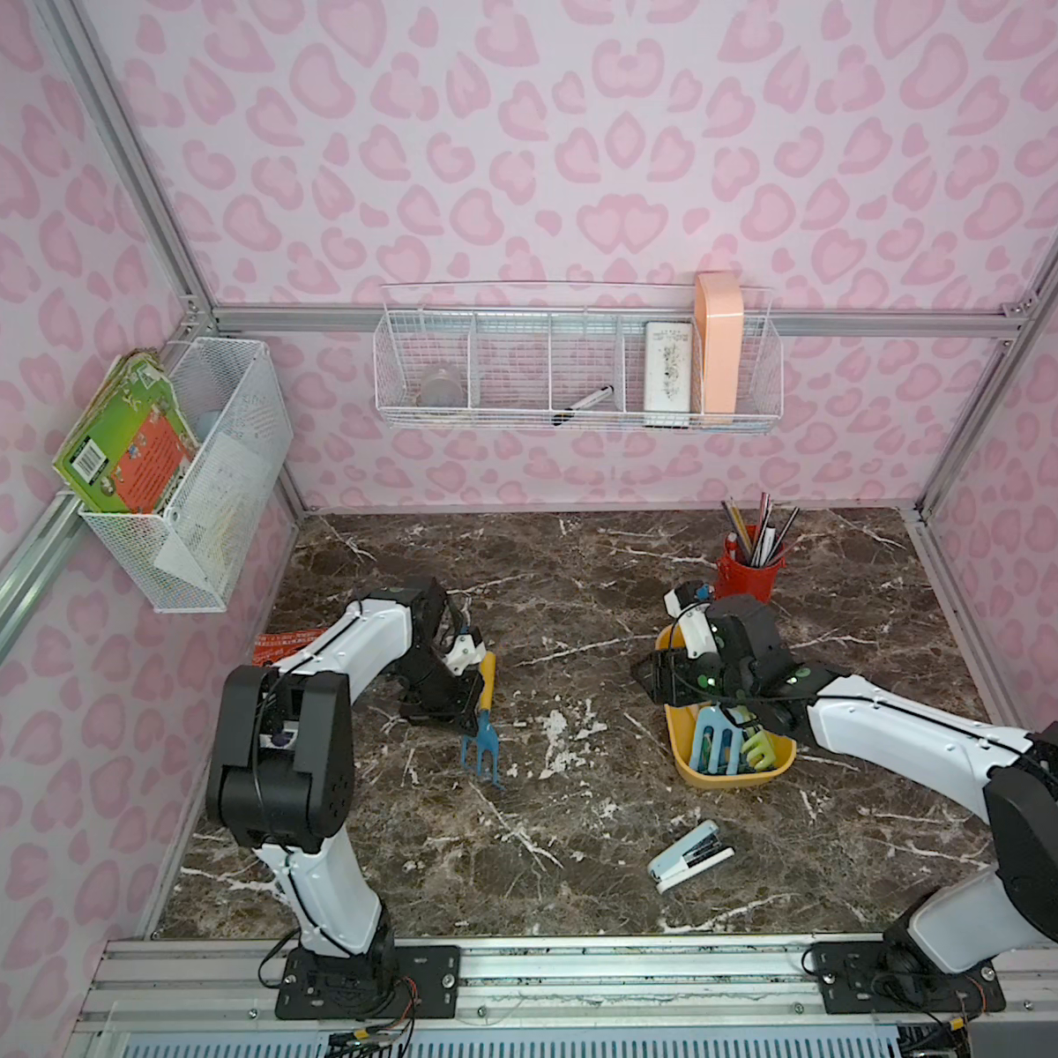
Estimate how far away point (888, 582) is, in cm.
112.5
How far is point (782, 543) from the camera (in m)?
1.02
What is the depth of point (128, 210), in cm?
82.1
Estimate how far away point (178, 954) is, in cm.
78.3
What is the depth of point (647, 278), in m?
0.95
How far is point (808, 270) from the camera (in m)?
0.94
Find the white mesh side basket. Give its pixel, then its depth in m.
(200, 554), 0.728 m
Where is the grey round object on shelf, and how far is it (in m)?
(440, 391), 0.981 m
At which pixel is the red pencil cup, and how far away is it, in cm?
(763, 579), 105.0 cm
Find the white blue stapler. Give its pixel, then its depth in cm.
(692, 856), 81.9 cm
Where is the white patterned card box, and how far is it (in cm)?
(667, 346), 93.2 cm
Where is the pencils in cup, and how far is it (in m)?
(761, 544), 1.047 m
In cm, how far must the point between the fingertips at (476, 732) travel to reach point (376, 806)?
16.2
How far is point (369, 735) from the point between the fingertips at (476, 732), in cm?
16.7
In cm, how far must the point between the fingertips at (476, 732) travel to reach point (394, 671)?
18.8
